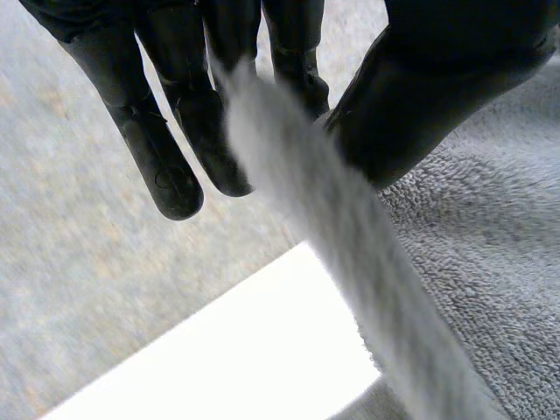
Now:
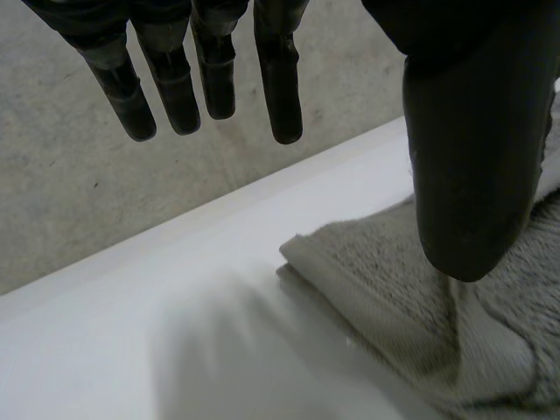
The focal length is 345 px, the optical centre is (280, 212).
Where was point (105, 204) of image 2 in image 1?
[186, 276]
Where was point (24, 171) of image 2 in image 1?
[117, 256]
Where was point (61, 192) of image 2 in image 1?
[149, 271]
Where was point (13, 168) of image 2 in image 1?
[108, 255]
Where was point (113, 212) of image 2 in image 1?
[193, 282]
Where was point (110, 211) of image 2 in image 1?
[191, 282]
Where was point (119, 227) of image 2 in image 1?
[199, 295]
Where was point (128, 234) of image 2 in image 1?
[207, 302]
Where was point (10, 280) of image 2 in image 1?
[109, 360]
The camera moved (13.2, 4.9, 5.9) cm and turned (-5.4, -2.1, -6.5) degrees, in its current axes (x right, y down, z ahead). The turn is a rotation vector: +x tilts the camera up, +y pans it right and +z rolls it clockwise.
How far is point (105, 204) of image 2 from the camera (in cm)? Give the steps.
In image 1: (186, 276)
Lens distortion: small
With the camera's turn undone = (186, 276) rotated by (5.4, 2.1, 6.5) degrees = (196, 232)
Disparity in x = 196 − 105 = 91 px
Pixels from centre = 196 − 280 = -84 px
Depth = (focal length × move right − pixels from centre × move ahead) ÷ disparity = (345 × 13.2 − (-84) × 5.9) ÷ 91 = (4554 − (-495.6)) ÷ 91 = 5049.6 ÷ 91 = 55.5 cm
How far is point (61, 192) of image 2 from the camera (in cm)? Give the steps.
In image 1: (149, 271)
Lens distortion: small
With the camera's turn undone = (149, 271) rotated by (5.4, 2.1, 6.5) degrees = (161, 223)
Disparity in x = 161 − 61 = 100 px
Pixels from centre = 161 − 280 = -119 px
Depth = (focal length × move right − pixels from centre × move ahead) ÷ disparity = (345 × 13.2 − (-119) × 5.9) ÷ 100 = (4554 − (-702.1)) ÷ 100 = 5256.1 ÷ 100 = 52.6 cm
